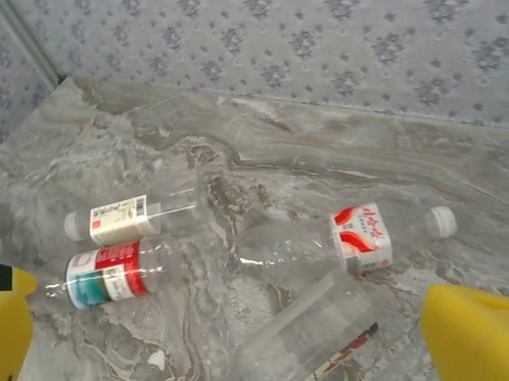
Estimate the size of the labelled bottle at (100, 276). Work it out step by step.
Actual span ≈ 20.1 cm
Endpoints: (38, 291), (181, 257)
Apparent span = sqrt((181 - 38)^2 + (291 - 257)^2) = 147 px
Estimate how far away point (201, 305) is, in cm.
45.7
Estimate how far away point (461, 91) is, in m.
0.518
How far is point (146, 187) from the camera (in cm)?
60.2
